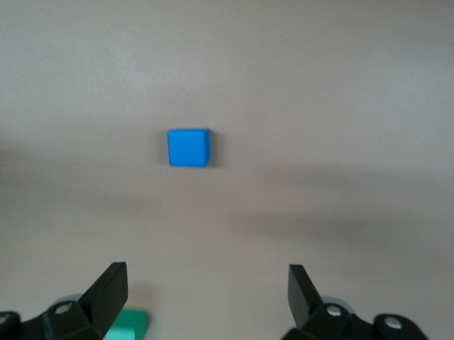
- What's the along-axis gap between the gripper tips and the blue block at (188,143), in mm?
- The blue block at (188,143) is 216 millimeters ahead.
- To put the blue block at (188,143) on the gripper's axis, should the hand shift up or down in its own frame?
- It's up.
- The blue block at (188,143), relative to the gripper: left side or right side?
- Left for the blue block at (188,143).
